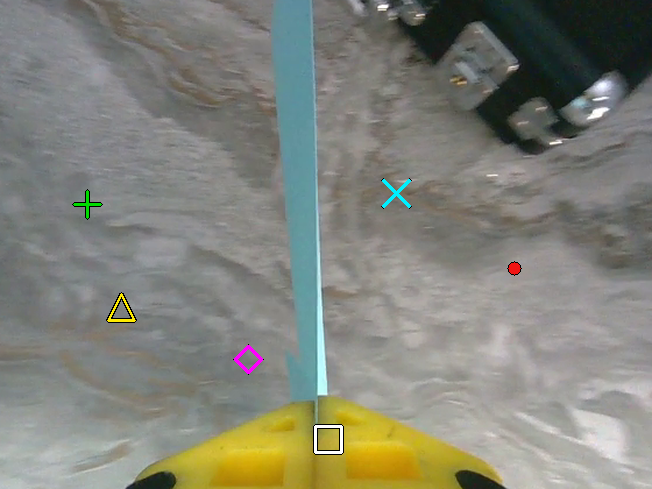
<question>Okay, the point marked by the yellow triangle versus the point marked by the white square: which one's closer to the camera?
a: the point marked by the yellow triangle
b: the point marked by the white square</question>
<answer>b</answer>
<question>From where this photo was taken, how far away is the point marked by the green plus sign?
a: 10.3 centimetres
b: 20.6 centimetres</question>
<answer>b</answer>
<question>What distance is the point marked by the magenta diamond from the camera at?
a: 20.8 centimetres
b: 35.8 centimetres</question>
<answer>a</answer>
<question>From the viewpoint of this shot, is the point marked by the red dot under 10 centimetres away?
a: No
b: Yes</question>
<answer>a</answer>
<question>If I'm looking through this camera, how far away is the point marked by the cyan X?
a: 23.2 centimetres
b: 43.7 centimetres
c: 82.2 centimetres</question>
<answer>a</answer>
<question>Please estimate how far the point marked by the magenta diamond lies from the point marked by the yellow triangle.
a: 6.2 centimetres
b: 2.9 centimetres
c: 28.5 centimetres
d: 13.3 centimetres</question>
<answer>a</answer>
